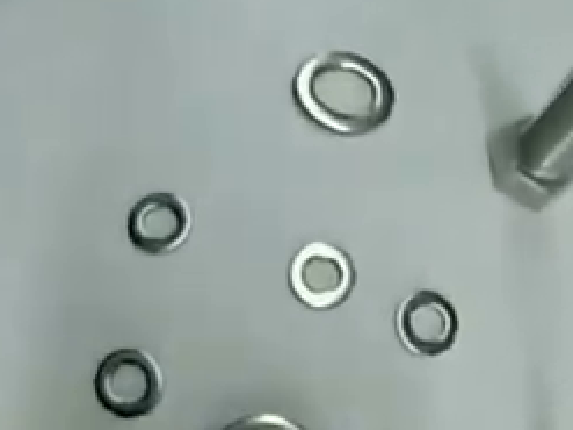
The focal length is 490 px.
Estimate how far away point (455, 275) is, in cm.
13.7
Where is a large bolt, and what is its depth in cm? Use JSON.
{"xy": [532, 152], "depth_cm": 13.0}
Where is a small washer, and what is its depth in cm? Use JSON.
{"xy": [131, 407], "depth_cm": 12.9}
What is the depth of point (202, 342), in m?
0.134
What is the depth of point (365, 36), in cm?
16.7
